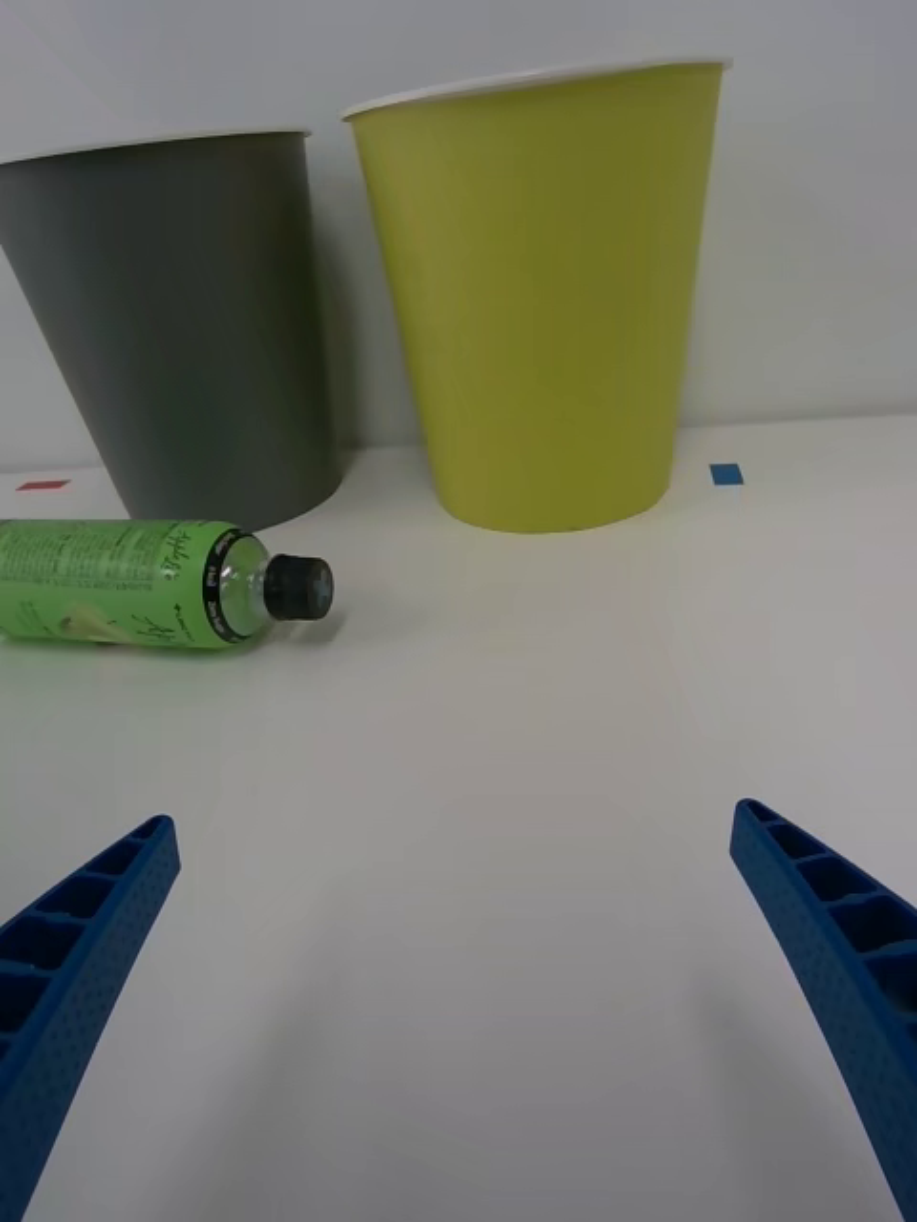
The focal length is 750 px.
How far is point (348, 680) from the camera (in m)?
0.347
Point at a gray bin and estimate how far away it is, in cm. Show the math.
Position in the image: (186, 316)
Edge pixels: (53, 351), (319, 322)
Size in the image = √((319 - 53)² + (351 - 322)²) = 268 px
Actual size ≈ 16.3 cm
Distance = focal length · actual size / size in the image = 750 · 16.3 / 268 = 45.6 cm
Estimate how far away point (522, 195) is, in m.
0.346
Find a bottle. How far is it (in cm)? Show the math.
Position in the image: (115, 583)
Edge pixels: (165, 645), (166, 521)
Size in the image = √((166 - 165)² + (645 - 521)²) = 124 px
Actual size ≈ 6.0 cm
Distance = focal length · actual size / size in the image = 750 · 6.0 / 124 = 36.3 cm
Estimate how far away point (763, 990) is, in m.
0.201
